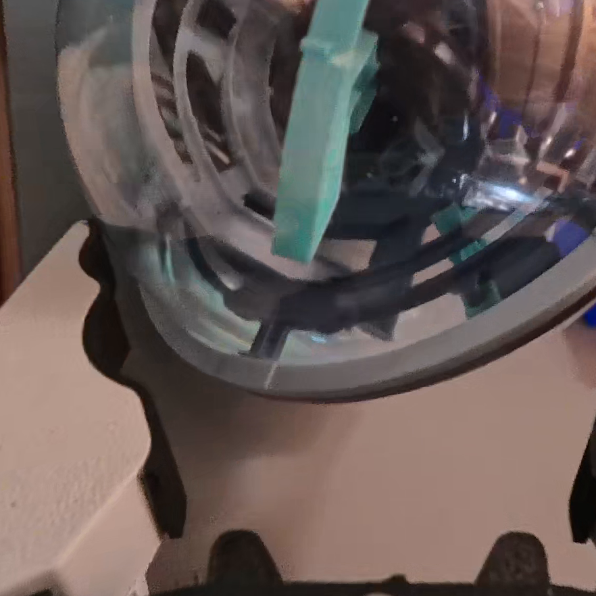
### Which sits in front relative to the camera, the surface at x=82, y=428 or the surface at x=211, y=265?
the surface at x=82, y=428

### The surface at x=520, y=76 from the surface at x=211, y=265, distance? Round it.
6 cm

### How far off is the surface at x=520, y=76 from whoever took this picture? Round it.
8 cm

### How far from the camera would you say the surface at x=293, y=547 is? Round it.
17 cm

